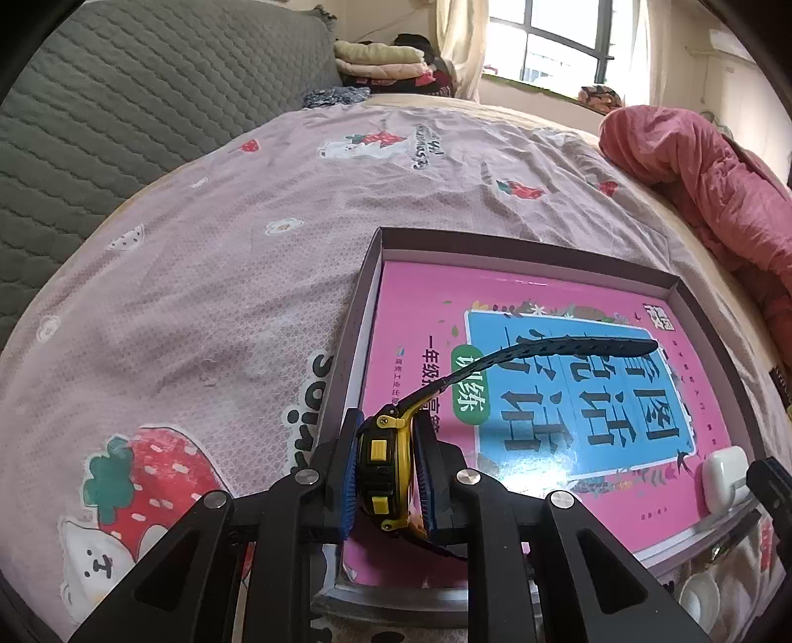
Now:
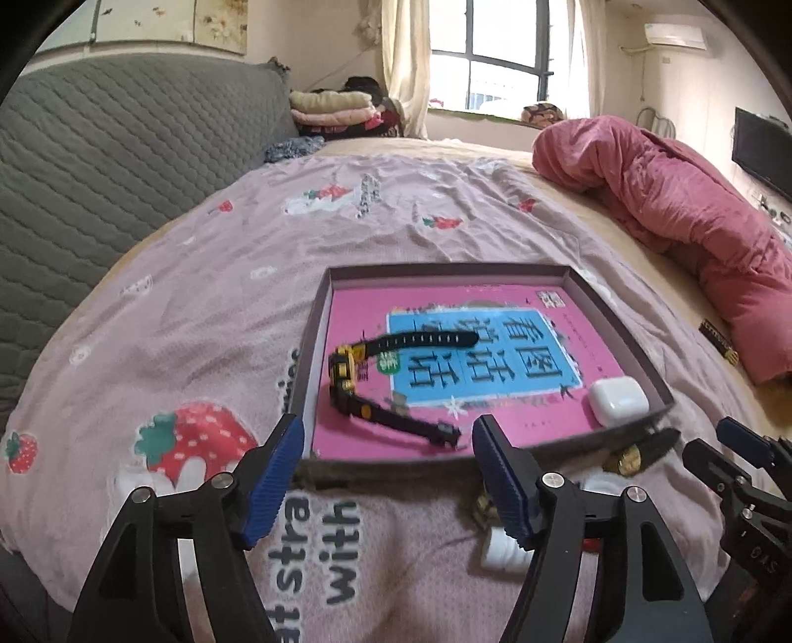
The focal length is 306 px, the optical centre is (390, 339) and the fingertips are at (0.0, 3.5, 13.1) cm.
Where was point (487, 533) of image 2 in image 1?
out of view
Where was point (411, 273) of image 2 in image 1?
[489, 251]
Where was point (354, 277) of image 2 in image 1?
[413, 246]
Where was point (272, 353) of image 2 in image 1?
[283, 359]
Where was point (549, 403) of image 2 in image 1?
[667, 479]
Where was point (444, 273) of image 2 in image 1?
[532, 259]
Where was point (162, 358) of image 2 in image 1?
[126, 349]
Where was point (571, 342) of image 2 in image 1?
[684, 384]
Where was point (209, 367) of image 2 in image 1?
[187, 371]
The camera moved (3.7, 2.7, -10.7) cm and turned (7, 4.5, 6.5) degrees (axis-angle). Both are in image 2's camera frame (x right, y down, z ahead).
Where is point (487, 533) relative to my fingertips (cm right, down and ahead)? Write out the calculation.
Same point in image 1: out of view, so can't triangulate
Depth by eye ~ 15.7 cm
Right of the camera ~ 6.0 cm
Down from the camera ~ 12.2 cm
Offset = (right, down, depth) - fingertips = (6.0, 12.2, 15.7) - (0.0, 3.5, 13.1) = (6.0, 8.7, 2.6) cm
Is that point where the fingertips would close? no
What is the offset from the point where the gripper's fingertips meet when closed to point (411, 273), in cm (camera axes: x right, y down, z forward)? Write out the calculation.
Same point in image 1: (489, 251)
Lens distortion: too large to triangulate
Depth by eye ~ 33.8 cm
Right of the camera = (x - centre x) * depth / focal length = (411 - 390) * 33.8 / 306 = 2.3 cm
Down from the camera = (y - centre y) * depth / focal length = (273 - 339) * 33.8 / 306 = -7.3 cm
Offset = (right, down, depth) - fingertips = (2.3, -7.3, 33.8) - (0.0, 3.5, 13.1) = (2.3, -10.8, 20.7) cm
Is that point where the fingertips would close? no
